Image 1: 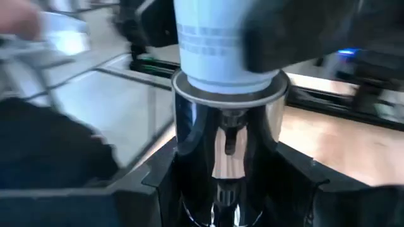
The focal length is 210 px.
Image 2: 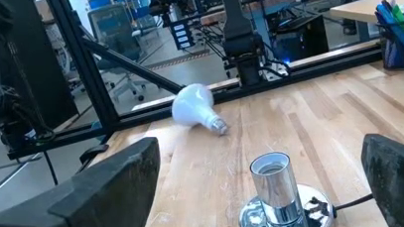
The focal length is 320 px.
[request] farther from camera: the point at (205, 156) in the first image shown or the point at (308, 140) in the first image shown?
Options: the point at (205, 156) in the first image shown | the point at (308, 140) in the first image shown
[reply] the point at (308, 140) in the first image shown
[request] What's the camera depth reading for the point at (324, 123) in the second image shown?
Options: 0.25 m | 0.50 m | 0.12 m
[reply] 0.50 m
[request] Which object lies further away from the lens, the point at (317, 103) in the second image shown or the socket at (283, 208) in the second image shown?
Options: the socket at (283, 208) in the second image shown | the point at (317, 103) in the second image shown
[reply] the point at (317, 103) in the second image shown
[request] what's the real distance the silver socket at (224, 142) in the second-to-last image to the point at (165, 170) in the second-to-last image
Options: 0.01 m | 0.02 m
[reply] 0.02 m
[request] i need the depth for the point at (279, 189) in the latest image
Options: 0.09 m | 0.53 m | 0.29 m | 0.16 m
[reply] 0.29 m
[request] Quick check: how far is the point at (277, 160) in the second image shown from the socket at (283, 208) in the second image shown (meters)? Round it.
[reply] 0.05 m
